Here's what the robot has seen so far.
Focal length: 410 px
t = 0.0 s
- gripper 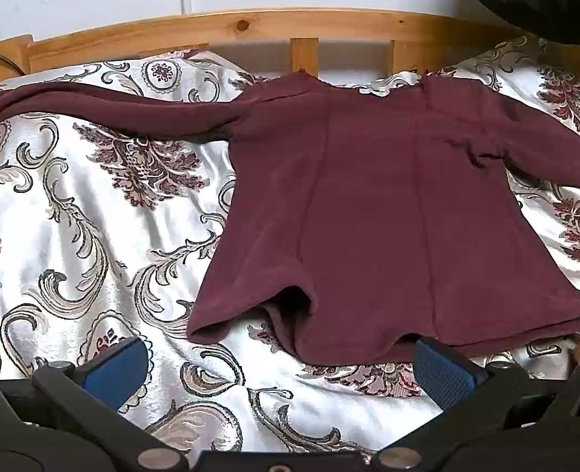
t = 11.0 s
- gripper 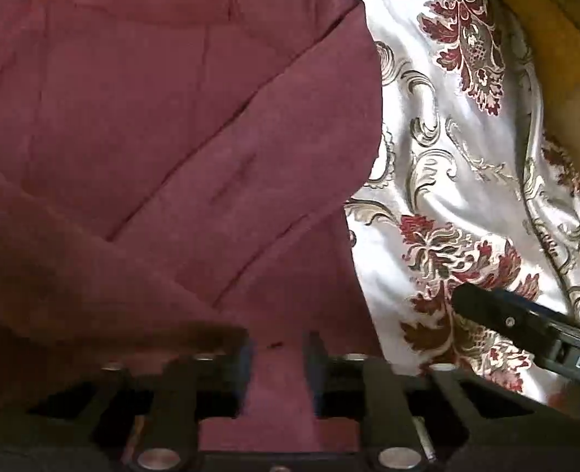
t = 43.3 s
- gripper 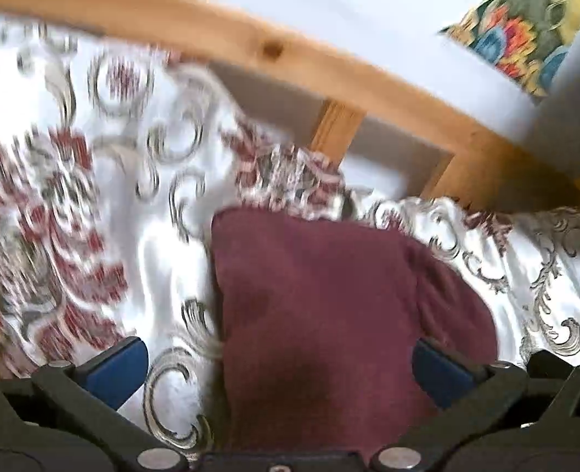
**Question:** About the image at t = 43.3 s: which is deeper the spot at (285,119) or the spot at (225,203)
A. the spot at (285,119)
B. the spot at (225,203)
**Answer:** A

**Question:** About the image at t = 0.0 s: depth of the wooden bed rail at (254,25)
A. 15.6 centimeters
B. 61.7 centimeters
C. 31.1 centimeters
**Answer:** B

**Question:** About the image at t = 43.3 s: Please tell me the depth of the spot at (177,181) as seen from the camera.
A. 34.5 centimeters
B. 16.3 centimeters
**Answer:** A

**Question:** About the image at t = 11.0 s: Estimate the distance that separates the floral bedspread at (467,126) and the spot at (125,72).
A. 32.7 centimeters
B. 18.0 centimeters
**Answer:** A

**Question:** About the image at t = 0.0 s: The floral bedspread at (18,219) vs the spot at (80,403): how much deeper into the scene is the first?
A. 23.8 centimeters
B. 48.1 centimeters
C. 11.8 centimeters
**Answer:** A

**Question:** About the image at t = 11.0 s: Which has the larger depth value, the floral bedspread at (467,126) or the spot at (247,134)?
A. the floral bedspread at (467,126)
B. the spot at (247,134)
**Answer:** A

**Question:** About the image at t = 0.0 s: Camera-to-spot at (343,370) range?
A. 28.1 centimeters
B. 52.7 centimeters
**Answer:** A

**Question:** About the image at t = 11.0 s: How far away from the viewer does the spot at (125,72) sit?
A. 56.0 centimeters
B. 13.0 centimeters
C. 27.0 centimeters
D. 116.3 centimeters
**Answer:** C

